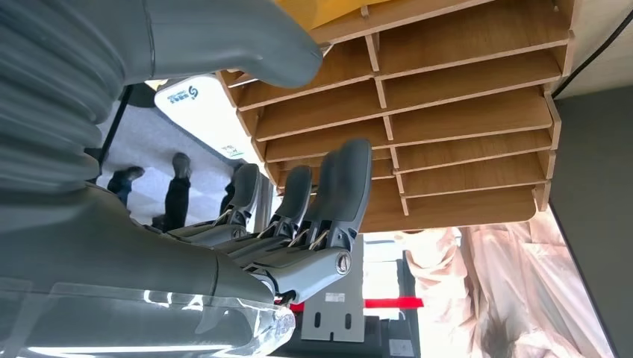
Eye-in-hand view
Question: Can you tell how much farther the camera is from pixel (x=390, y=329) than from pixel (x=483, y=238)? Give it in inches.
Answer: 17.0 inches

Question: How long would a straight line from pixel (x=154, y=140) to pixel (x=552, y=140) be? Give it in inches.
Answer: 80.9 inches

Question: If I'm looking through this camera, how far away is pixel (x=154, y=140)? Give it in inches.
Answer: 75.3 inches

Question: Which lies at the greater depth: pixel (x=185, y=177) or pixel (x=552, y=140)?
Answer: pixel (x=185, y=177)

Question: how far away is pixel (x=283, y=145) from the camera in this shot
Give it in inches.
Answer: 10.2 inches

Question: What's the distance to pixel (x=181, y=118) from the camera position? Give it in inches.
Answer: 13.0 inches

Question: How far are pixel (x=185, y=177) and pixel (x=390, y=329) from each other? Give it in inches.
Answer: 62.0 inches

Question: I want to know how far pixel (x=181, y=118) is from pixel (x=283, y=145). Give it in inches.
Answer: 5.4 inches

